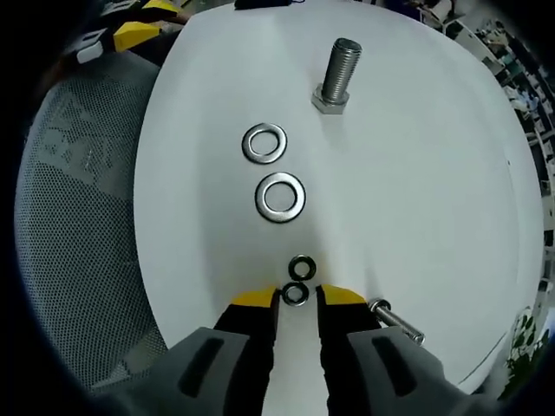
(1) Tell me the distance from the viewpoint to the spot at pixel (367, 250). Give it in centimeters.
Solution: 12.5 cm
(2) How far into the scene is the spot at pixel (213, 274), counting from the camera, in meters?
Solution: 0.124 m
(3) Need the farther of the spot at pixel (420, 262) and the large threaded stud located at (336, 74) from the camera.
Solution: the spot at pixel (420, 262)
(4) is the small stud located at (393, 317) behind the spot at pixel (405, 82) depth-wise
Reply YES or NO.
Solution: NO
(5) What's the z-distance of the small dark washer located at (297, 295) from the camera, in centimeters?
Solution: 12.0 cm
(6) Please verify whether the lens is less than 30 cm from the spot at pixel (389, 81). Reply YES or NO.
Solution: YES
